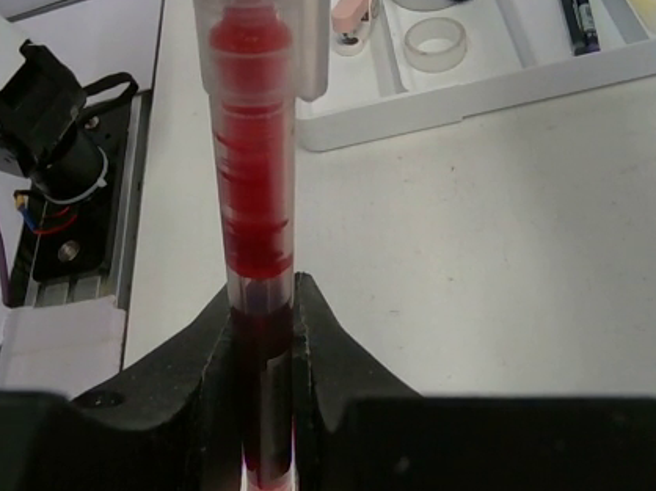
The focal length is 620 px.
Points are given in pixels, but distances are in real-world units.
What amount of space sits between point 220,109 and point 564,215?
1.337ft

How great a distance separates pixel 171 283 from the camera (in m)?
0.48

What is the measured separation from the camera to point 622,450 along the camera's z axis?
3.4cm

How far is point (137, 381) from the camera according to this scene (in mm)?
82

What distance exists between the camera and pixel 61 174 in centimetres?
50.6

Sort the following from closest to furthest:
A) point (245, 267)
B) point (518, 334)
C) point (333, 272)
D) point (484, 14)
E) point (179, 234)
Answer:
point (245, 267) → point (518, 334) → point (333, 272) → point (179, 234) → point (484, 14)

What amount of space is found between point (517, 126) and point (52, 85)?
358 millimetres

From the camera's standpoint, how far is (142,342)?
1.507 feet

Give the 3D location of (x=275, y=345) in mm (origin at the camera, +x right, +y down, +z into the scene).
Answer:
(-8, 16, 99)

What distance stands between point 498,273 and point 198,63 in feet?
1.22

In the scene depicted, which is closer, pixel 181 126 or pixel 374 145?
pixel 374 145

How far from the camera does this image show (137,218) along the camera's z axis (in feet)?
1.74

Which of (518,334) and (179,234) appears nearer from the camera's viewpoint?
(518,334)

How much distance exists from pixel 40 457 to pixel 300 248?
0.44 meters

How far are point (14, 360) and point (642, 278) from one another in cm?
46.1

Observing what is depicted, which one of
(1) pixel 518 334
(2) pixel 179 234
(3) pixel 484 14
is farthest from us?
(3) pixel 484 14

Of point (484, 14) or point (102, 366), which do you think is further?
point (484, 14)

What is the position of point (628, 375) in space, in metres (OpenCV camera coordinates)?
(0.177, 0.077, 0.372)

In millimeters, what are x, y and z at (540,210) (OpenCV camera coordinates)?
(150, -25, 440)

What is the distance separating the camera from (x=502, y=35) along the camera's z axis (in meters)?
0.53

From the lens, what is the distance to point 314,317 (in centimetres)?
11.3

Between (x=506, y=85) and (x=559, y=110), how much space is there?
4.9 cm

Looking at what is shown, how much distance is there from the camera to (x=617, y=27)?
0.50m
